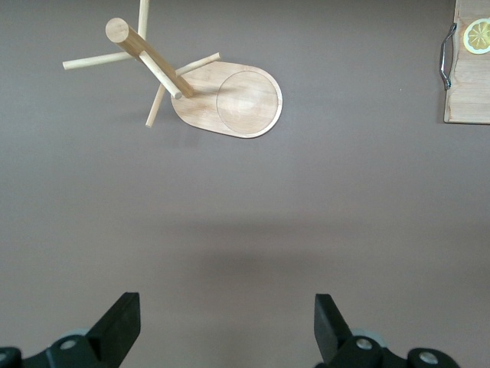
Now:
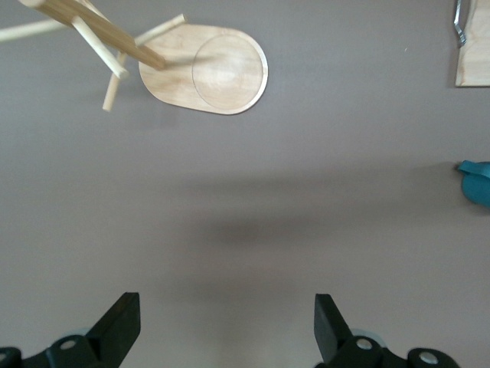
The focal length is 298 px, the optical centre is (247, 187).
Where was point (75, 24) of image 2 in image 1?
[141, 56]
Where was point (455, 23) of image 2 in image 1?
[442, 70]
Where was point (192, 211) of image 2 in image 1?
[208, 224]
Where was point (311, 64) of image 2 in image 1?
[319, 98]
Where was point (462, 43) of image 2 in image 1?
[448, 86]
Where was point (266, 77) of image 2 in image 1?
[280, 108]
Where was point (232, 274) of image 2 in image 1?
[241, 286]
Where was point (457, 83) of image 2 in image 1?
[445, 119]
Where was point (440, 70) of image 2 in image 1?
[431, 107]
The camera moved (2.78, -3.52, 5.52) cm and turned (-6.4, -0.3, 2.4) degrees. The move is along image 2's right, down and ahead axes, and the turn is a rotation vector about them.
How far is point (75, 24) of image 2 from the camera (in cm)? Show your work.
Same point in image 1: (141, 56)
Lens distortion: small
Corrected for the turn = (141, 56) rotated by (6.4, 0.3, -2.4) degrees = (130, 19)
Disparity in x = 130 - 75 = 55 px
Pixels from centre = 130 - 247 = -117 px
Depth = (focal length · move right - pixels from centre · move ahead) / disparity = (298 · 2.78 - (-117) · 5.52) / 55 = (828.44 - (-645.84)) / 55 = 1474.28 / 55 = 26.8 cm
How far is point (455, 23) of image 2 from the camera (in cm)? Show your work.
Same point in image 1: (442, 70)
Lens distortion: small
Corrected for the turn = (442, 70) rotated by (6.4, 0.3, -2.4) degrees = (449, 20)
Disparity in x = 449 - 455 = -6 px, too small to triangulate
Depth ≈ 46.2 cm
